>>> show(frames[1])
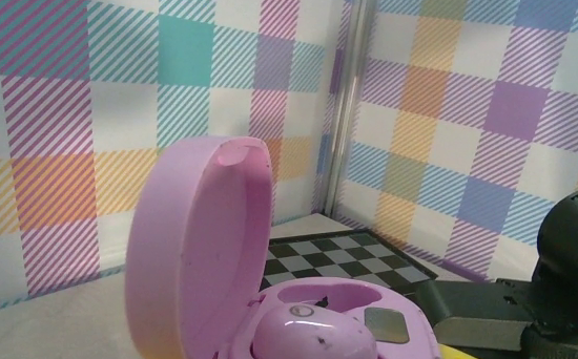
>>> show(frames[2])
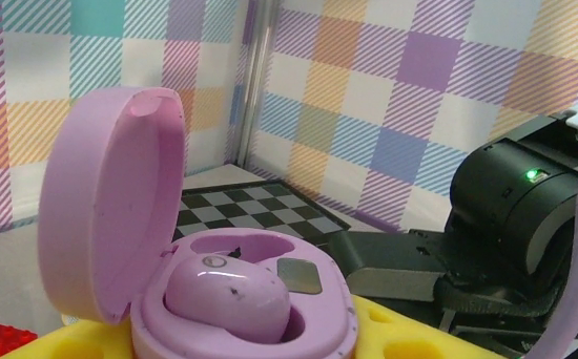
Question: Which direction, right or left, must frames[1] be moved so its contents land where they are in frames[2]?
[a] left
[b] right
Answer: a

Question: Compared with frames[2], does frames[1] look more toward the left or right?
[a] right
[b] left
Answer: b

